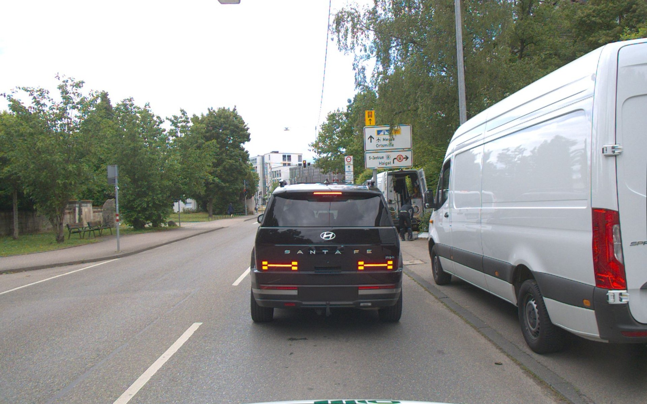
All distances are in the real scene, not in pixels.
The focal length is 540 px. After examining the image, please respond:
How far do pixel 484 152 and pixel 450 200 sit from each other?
6.39 feet

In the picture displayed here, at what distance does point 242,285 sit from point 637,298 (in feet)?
23.1

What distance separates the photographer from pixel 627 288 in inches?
155

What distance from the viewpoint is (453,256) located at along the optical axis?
8484mm

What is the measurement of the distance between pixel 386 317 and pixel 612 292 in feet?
9.20

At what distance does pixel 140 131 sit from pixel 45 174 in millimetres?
10072

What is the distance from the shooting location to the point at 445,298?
8.44 metres

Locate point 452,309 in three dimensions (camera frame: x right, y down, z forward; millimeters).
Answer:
(1738, 1496, 7668)

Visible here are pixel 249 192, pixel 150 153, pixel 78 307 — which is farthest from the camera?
pixel 249 192

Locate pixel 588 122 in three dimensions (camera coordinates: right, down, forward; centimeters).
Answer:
(207, -58, 433)

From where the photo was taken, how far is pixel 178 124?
35251mm

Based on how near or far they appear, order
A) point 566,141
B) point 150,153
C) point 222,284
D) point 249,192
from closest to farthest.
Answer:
point 566,141
point 222,284
point 150,153
point 249,192

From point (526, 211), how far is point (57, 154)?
20124mm

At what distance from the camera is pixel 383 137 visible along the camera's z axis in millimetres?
22978

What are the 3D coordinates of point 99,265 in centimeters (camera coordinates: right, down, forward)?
(-664, 184, 1577)

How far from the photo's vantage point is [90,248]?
20.7 m

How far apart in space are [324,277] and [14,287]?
896cm

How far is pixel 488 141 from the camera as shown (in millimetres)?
6824

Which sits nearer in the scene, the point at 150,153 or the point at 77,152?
the point at 77,152

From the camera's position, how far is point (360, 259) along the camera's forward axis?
237 inches

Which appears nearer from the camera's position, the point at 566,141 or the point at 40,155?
the point at 566,141

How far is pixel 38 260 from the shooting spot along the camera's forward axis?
1680cm

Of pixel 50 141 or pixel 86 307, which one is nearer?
pixel 86 307
